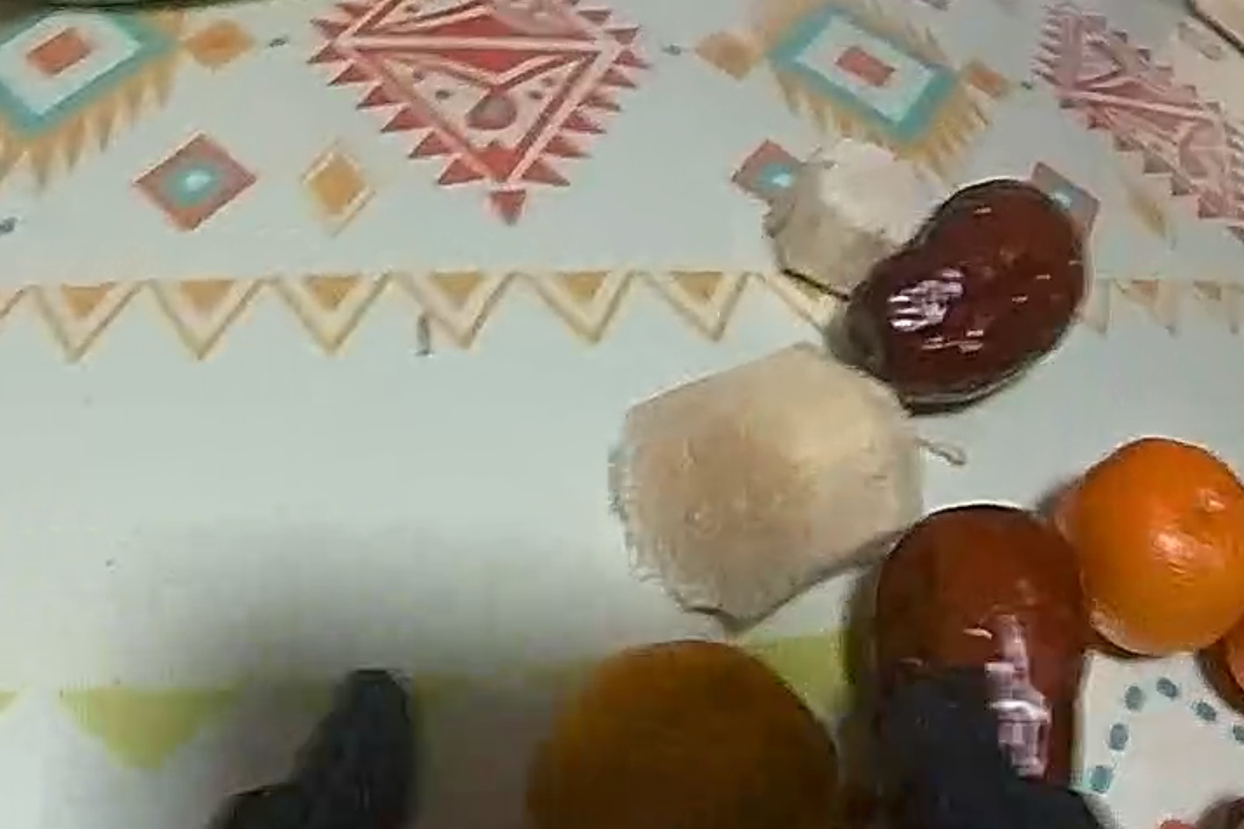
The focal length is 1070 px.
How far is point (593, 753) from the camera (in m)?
0.11
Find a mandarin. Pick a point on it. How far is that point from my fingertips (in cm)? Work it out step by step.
Where the fingertips would meet: at (658, 690), depth ≈ 13.1 cm
Mandarin: at (683, 788), depth ≈ 10.3 cm
Forward = object depth − fingertip depth = 10.3 − 13.1 = -2.8 cm
Right of the fingertips ≈ 0.3 cm
Down from the fingertips ≈ 0.3 cm
Straight-line distance = √(forward² + right² + down²) = √((-2.8)² + 0.3² + 0.3²) = 2.8 cm
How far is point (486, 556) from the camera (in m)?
0.15
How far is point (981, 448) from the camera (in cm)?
17.9
